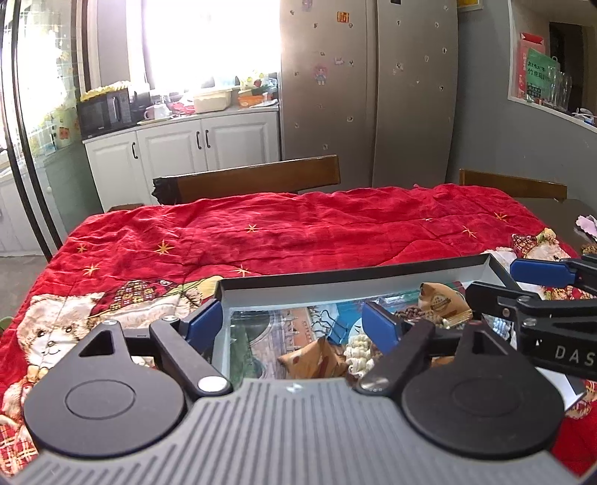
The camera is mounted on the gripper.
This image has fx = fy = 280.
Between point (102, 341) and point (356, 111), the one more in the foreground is point (102, 341).
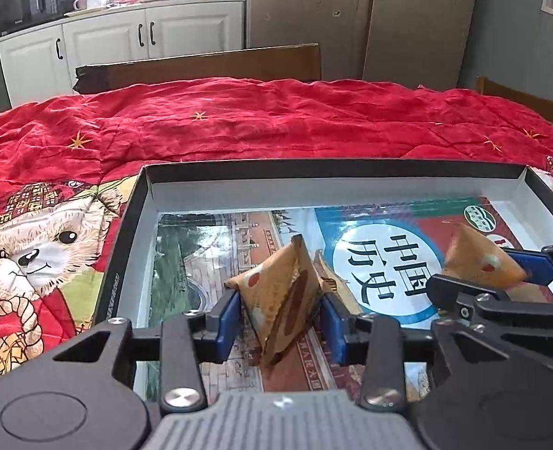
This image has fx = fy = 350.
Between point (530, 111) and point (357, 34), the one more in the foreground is point (530, 111).
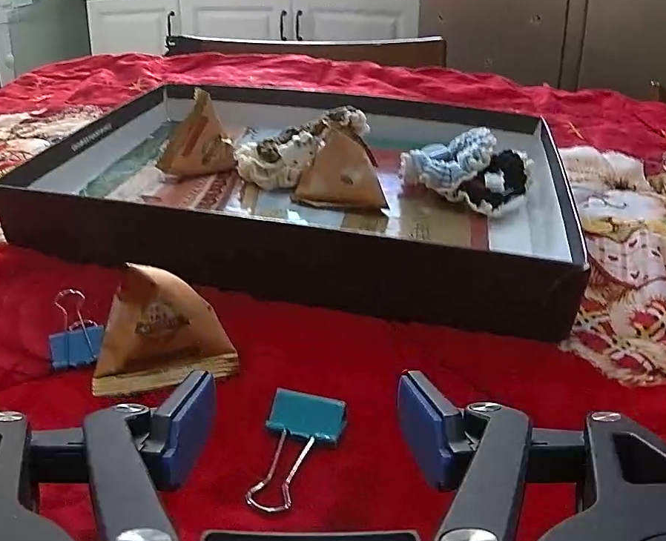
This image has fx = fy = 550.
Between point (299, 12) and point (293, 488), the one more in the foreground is point (293, 488).
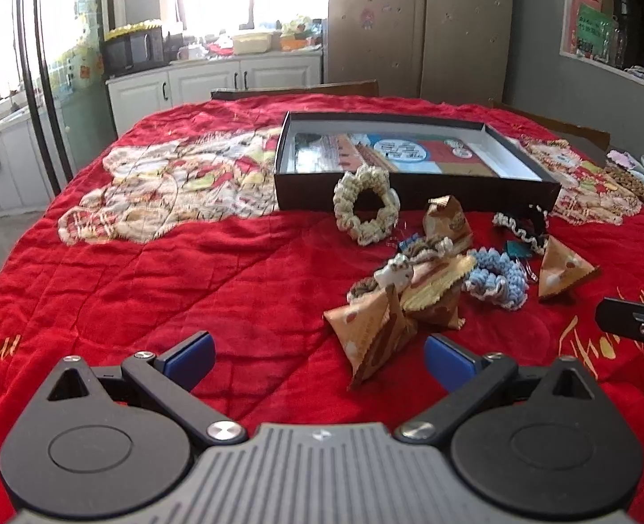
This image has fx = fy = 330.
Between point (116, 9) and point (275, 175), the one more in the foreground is point (275, 175).
